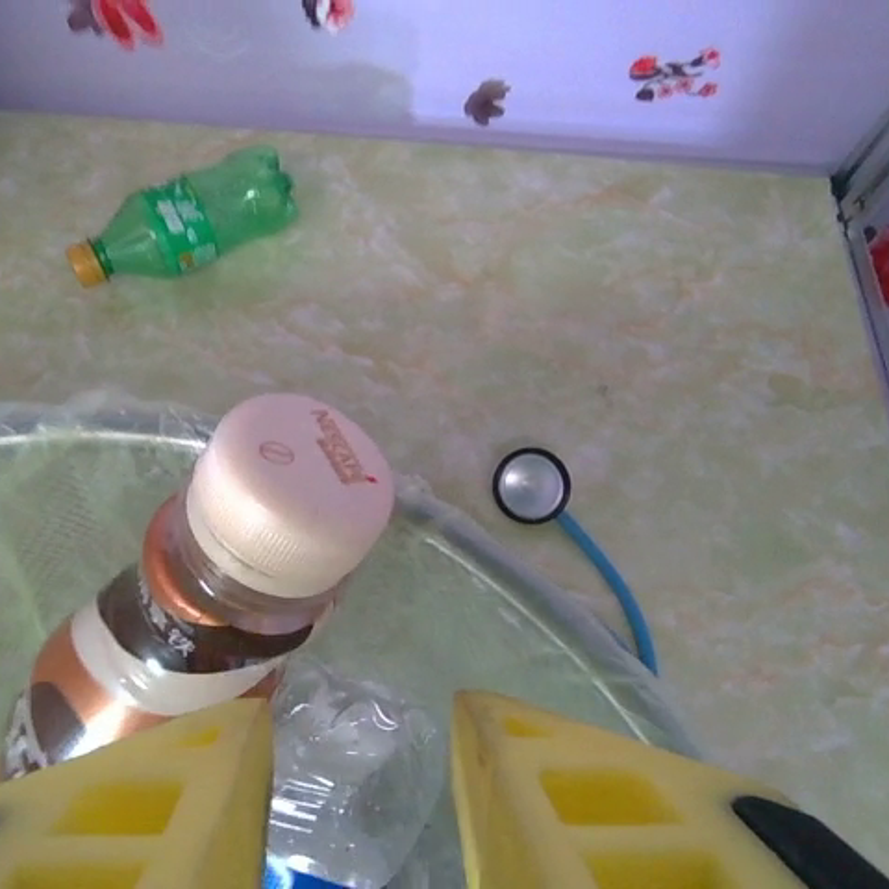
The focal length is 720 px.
**With scissors working up from the picture's bottom, which of the green bottle near (167, 230) or the blue tube do they reach first?**
the blue tube

**Is it false or true that the green bottle near (167, 230) lies on the side of the blue tube opposite the right?**
true

**Which way would a fan aimed from the brown Nescafe bottle near (250, 554) at the blue tube push the air, right or left as seen by the camera?**
right

**Would someone who claims the green bottle near (167, 230) lies left of the image centre be mistaken?**
no

